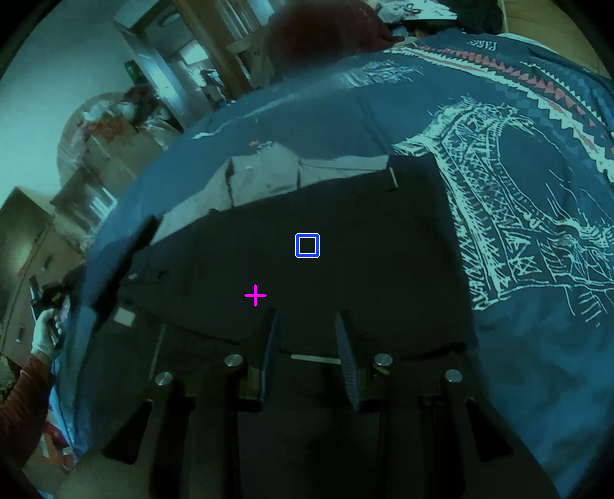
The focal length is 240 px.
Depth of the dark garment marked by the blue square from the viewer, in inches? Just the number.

9.3

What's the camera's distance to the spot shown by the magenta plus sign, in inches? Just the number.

8.9

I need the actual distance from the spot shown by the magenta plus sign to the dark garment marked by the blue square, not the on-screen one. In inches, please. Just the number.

2.8

